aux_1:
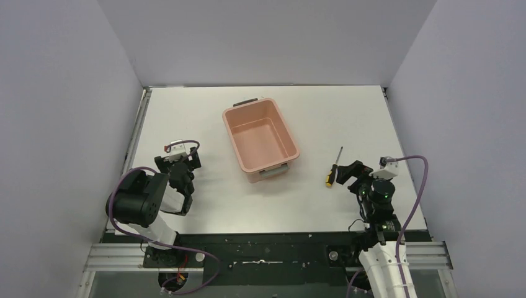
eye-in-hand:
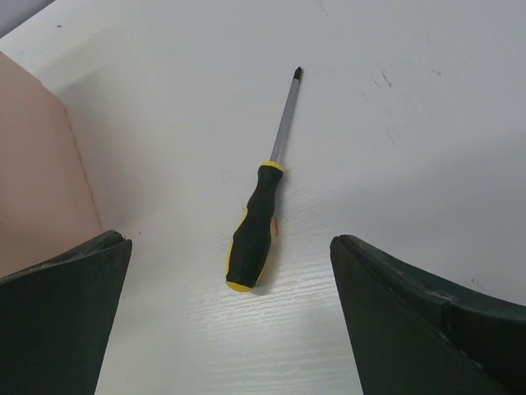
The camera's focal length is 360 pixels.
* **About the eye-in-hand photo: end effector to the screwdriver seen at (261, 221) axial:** 74 mm.
